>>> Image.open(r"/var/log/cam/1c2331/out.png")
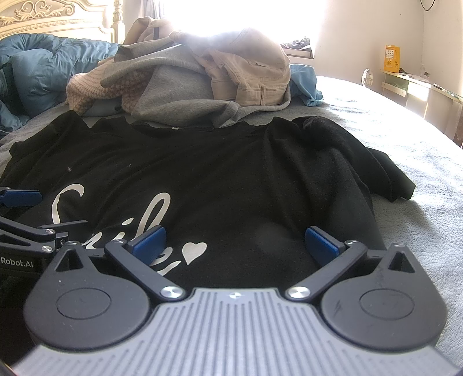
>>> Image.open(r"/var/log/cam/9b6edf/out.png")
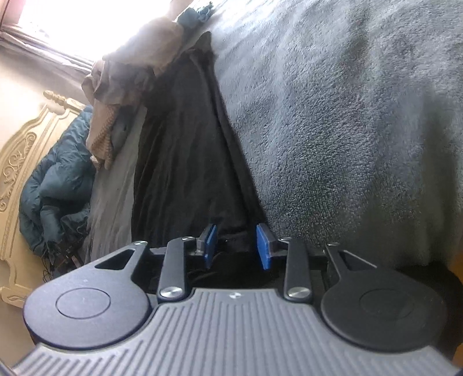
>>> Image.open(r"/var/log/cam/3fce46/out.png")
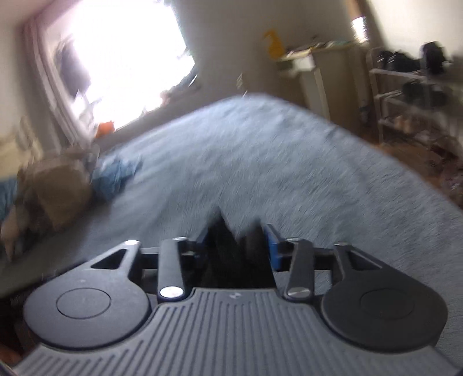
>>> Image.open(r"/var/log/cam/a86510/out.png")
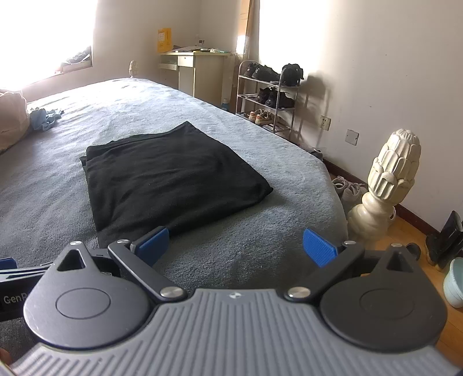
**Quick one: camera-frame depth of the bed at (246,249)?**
16 cm

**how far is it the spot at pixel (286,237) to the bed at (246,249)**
4 cm

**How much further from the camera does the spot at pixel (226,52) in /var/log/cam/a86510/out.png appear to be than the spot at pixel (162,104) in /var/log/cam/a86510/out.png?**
117 cm

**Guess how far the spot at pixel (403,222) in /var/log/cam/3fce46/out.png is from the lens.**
15 cm

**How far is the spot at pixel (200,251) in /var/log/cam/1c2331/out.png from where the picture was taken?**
12 cm

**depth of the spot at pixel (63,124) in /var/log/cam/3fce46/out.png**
175 cm

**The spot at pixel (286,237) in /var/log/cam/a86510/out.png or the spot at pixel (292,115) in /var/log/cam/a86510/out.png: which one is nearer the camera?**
the spot at pixel (286,237) in /var/log/cam/a86510/out.png

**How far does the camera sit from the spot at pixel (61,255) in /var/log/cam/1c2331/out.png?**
7 cm

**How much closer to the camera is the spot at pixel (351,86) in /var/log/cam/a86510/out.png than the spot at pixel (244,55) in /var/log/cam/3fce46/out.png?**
81 cm

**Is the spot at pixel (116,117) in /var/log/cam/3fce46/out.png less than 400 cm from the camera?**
yes

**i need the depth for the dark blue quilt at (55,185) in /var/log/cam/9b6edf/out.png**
83 cm

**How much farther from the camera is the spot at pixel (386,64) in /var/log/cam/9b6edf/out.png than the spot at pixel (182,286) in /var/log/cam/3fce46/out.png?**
4 cm

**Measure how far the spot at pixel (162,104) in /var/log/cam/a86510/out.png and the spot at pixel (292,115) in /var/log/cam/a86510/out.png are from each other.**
130 cm

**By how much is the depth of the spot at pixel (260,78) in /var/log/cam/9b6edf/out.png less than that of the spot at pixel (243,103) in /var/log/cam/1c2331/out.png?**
16 cm

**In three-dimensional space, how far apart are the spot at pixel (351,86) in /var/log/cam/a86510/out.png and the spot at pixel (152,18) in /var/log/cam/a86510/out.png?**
223 cm

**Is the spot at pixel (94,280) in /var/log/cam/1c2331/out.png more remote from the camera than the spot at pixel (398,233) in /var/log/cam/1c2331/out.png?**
no

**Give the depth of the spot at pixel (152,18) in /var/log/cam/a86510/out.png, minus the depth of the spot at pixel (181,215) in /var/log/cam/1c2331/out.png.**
161 cm

